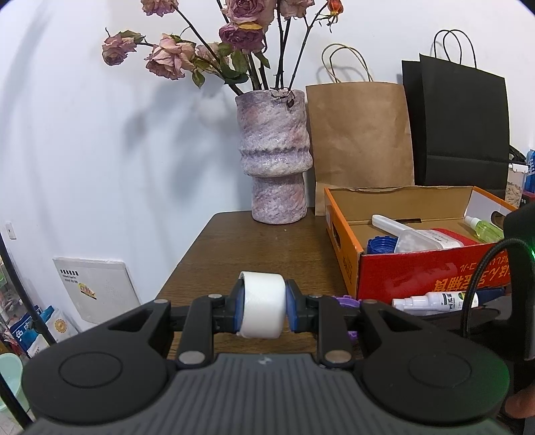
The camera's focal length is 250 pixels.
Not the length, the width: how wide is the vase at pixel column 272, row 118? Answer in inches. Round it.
5
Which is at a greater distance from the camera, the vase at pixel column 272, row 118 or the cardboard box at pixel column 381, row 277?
vase
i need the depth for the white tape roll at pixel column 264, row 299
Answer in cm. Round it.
12
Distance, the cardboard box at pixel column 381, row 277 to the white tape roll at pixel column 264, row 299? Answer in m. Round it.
0.14
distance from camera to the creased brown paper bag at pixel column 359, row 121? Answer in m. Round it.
0.43
